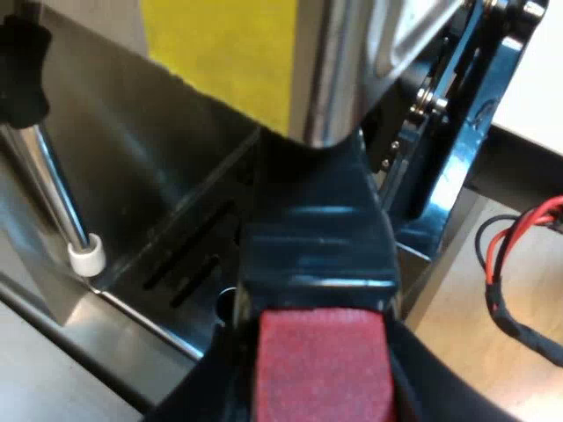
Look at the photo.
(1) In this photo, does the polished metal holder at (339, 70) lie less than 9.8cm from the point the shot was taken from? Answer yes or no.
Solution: Yes.
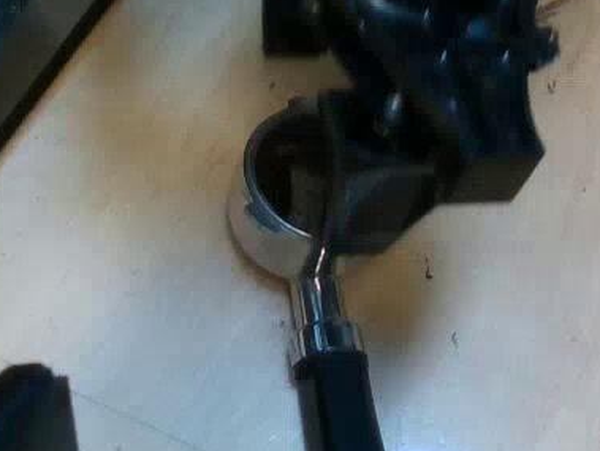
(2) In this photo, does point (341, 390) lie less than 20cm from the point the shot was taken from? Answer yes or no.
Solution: No.
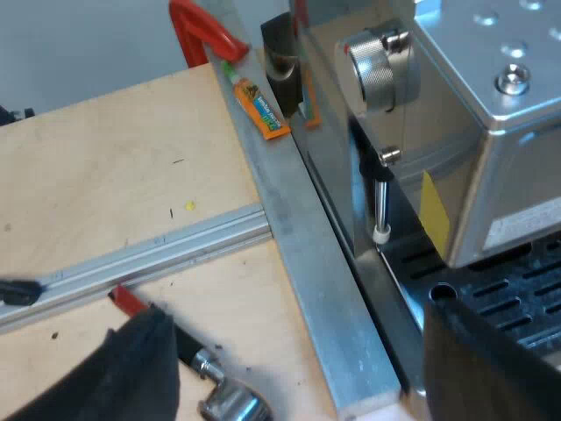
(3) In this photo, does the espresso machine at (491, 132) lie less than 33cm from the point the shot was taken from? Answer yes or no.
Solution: Yes.
